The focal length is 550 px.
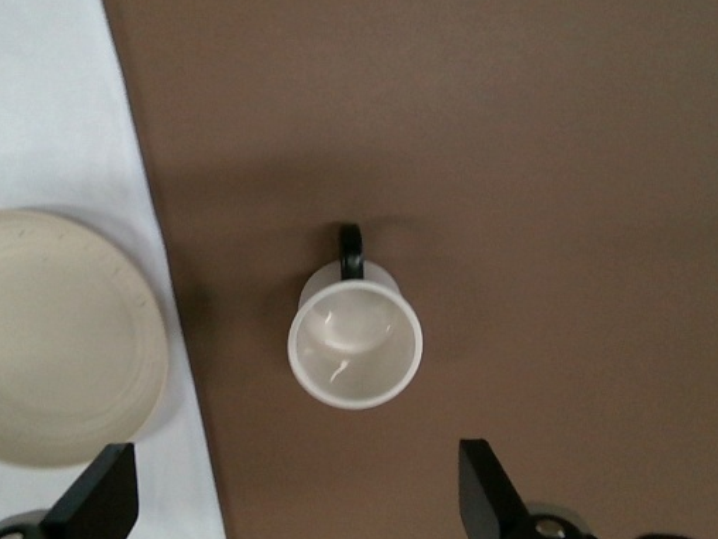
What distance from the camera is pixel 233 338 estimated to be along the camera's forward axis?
472mm

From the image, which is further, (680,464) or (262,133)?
(680,464)

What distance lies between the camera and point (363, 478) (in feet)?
1.684

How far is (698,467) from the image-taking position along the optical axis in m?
0.525

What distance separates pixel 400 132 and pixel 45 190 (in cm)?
28.9

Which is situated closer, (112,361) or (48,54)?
(48,54)

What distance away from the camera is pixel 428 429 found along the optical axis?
50.3 cm

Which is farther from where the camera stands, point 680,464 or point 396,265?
point 680,464

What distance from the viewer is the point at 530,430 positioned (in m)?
0.507

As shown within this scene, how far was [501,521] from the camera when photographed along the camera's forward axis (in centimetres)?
11.6

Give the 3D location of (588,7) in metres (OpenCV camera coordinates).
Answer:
(0.174, -0.199, 0.414)

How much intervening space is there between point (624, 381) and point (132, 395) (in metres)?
0.432

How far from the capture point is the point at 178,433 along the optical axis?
0.486 metres

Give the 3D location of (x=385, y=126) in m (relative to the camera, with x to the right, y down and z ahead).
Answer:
(0.020, -0.113, 0.431)

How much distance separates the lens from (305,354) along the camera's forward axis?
435mm

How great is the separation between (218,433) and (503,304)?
278mm

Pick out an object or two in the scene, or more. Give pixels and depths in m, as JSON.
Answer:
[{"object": "white mug", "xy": [356, 343], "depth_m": 0.469}, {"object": "empty gray plate", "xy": [20, 334], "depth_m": 0.451}]

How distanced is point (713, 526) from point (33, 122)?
0.707 meters
